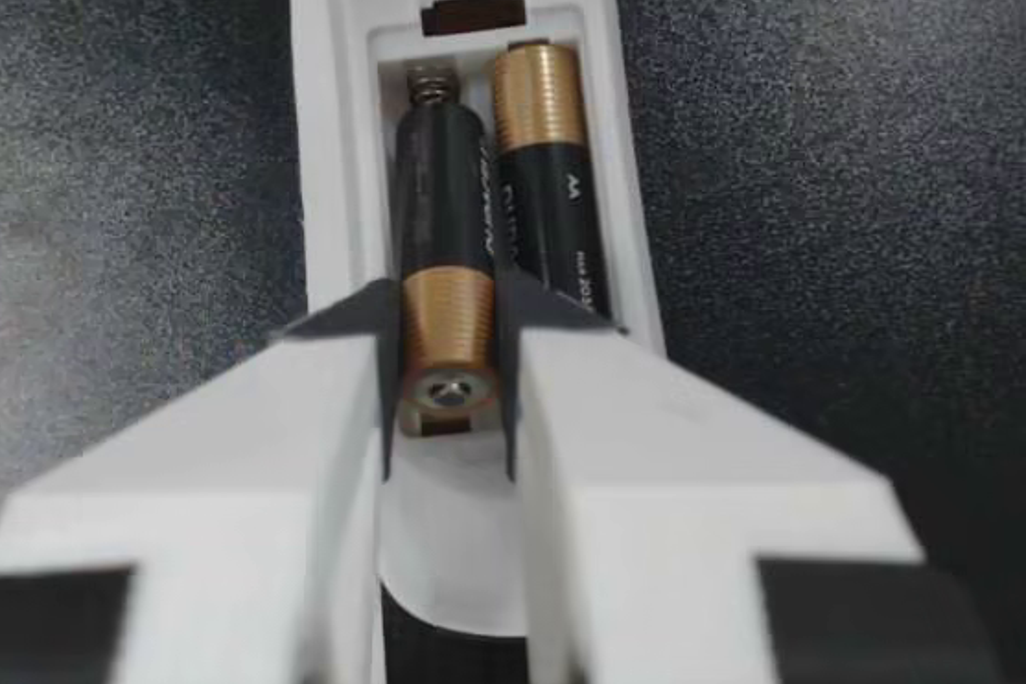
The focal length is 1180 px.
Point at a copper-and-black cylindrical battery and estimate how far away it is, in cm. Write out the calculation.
Position in the image: (544, 161)
Edge pixels: (501, 189), (593, 176)
Size in the image = √((593 − 501)² + (189 − 176)²) = 93 px
True size ≈ 1.4 cm
Depth = focal length × true size ÷ size in the image = 1180 × 1.4 ÷ 93 = 17.8 cm
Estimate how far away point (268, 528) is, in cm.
6.5
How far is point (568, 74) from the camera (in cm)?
17.6
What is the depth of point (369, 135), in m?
0.174
